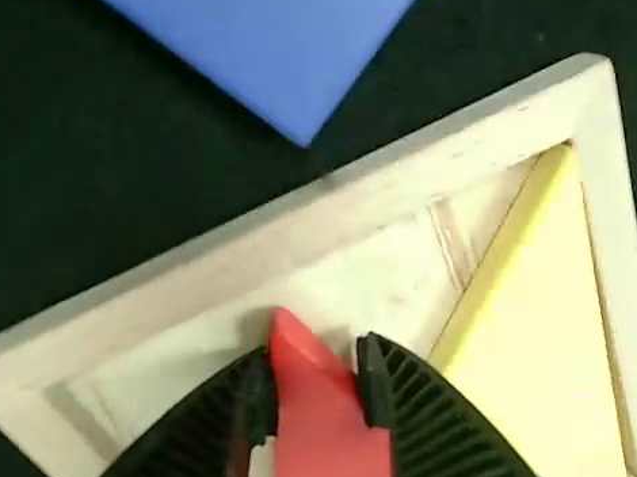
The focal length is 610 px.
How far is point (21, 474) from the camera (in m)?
0.126
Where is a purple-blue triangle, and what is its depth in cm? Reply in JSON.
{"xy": [283, 35], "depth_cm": 9.5}
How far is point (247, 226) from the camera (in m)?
0.113
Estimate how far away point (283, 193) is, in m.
0.116
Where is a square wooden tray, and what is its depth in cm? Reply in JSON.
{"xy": [374, 248], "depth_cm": 12.8}
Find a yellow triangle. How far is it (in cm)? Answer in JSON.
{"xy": [522, 347], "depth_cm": 14.4}
